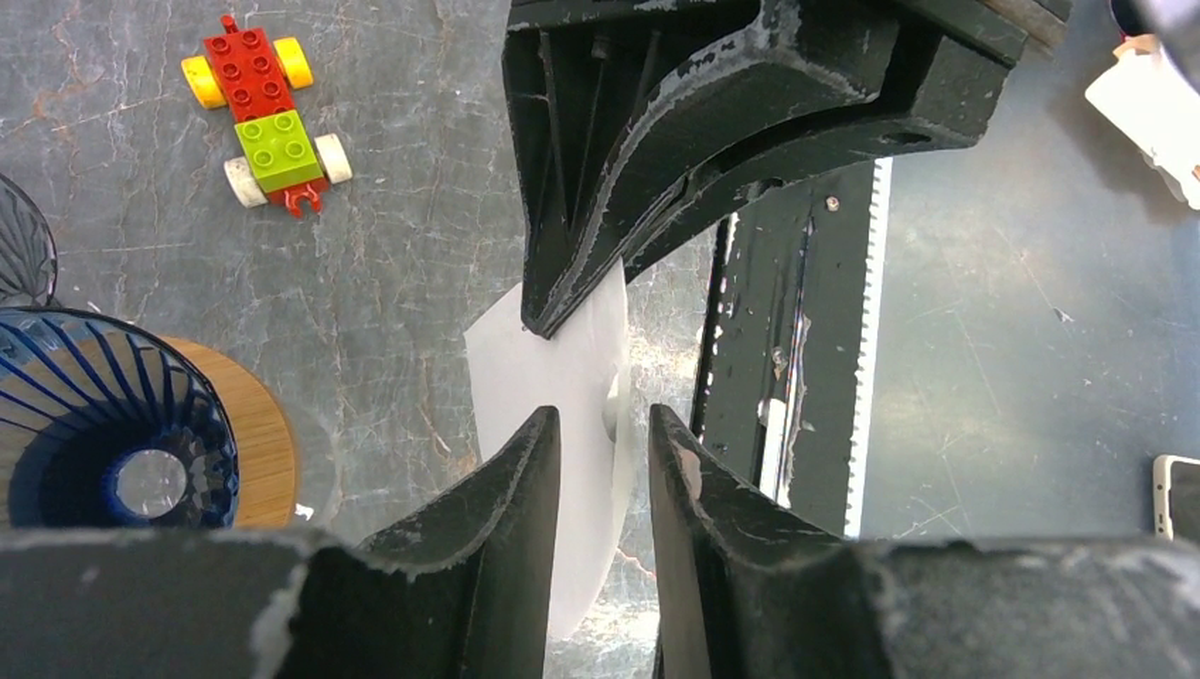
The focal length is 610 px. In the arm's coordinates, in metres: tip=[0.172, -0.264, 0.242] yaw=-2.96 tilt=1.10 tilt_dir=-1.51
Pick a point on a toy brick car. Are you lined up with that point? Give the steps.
Toy brick car: at (270, 115)
Where the gripper would land if lowered vertically: (595, 419)
Error right in the picture ≈ -0.138 m
Error up in the picture ≈ 0.171 m
Picture right, in the arm's axes = (cos(yaw), sin(yaw)) = (cos(-2.96), sin(-2.96)) = (-0.984, -0.181)
Picture up, in the arm's axes = (-sin(yaw), cos(yaw)) = (0.181, -0.984)
Move = error right × picture right + error up × picture up = -0.138 × (-0.984, -0.181) + 0.171 × (0.181, -0.984) = (0.167, -0.143) m
Goal = tip + move = (0.172, -0.264) + (0.167, -0.143) = (0.339, -0.407) m
Distance to move = √(0.167² + (-0.143)²) = 0.220 m
Lined up (within 0.02 m)? 0.220 ≥ 0.02, so no
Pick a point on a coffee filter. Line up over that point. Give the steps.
Coffee filter: at (563, 374)
Where the gripper would land if lowered vertically: (595, 419)
Error right in the picture ≈ -0.006 m
Error up in the picture ≈ 0.014 m
Picture right, in the arm's axes = (cos(yaw), sin(yaw)) = (cos(-2.96), sin(-2.96)) = (-0.984, -0.181)
Picture up, in the arm's axes = (-sin(yaw), cos(yaw)) = (0.181, -0.984)
Move = error right × picture right + error up × picture up = -0.006 × (-0.984, -0.181) + 0.014 × (0.181, -0.984) = (0.008, -0.013) m
Goal = tip + move = (0.172, -0.264) + (0.008, -0.013) = (0.180, -0.277) m
Distance to move = √(0.008² + (-0.013)²) = 0.015 m
Lined up already (within 0.02 m)? 0.015 < 0.02, so yes
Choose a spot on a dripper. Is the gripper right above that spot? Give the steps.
Dripper: at (87, 410)
Where the gripper would land if lowered vertically: (595, 419)
Error right in the picture ≈ -0.147 m
Error up in the picture ≈ 0.007 m
Picture right, in the arm's axes = (cos(yaw), sin(yaw)) = (cos(-2.96), sin(-2.96)) = (-0.984, -0.181)
Picture up, in the arm's axes = (-sin(yaw), cos(yaw)) = (0.181, -0.984)
Move = error right × picture right + error up × picture up = -0.147 × (-0.984, -0.181) + 0.007 × (0.181, -0.984) = (0.146, 0.020) m
Goal = tip + move = (0.172, -0.264) + (0.146, 0.020) = (0.318, -0.244) m
Distance to move = √(0.146² + 0.020²) = 0.147 m
Lined up (within 0.02 m)? 0.147 ≥ 0.02, so no
